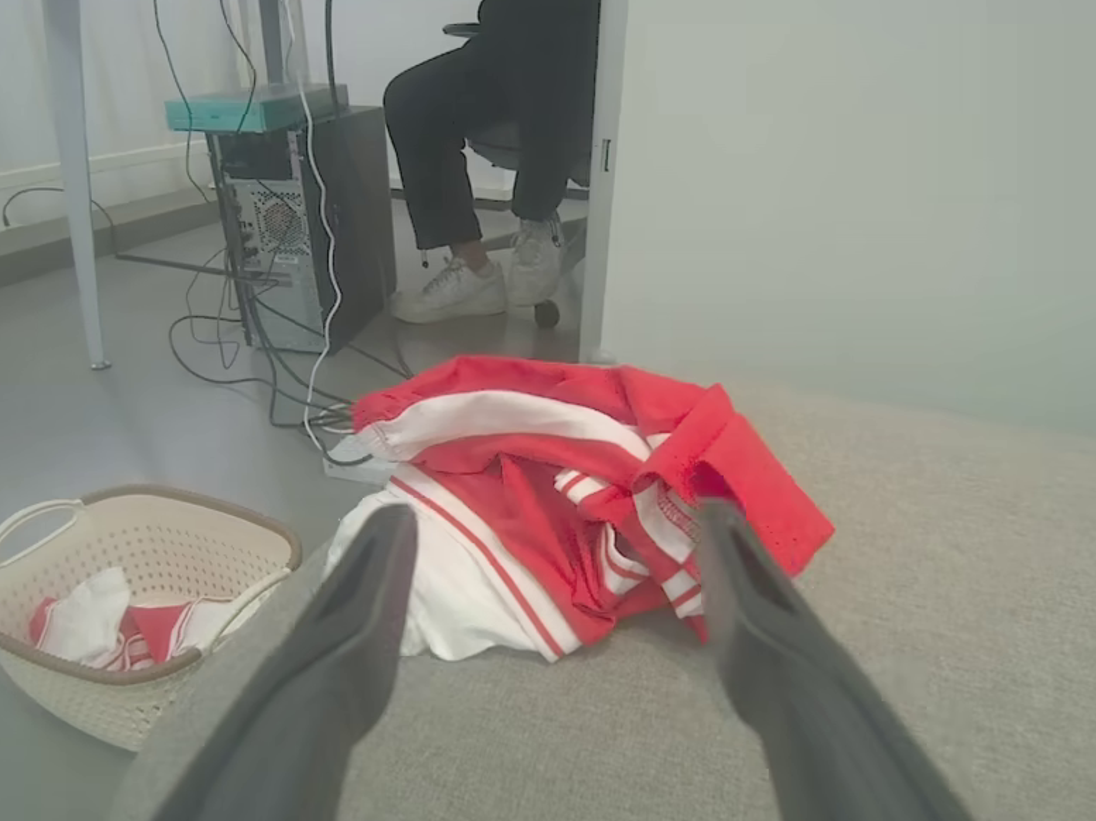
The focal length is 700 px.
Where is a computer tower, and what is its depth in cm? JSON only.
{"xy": [267, 182], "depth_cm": 121.1}
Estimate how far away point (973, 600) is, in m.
0.33
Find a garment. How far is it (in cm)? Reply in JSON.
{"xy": [562, 457], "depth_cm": 31.6}
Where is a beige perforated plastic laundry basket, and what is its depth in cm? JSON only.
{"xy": [192, 545], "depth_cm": 82.1}
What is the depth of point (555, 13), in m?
1.43
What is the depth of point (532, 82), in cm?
150.0
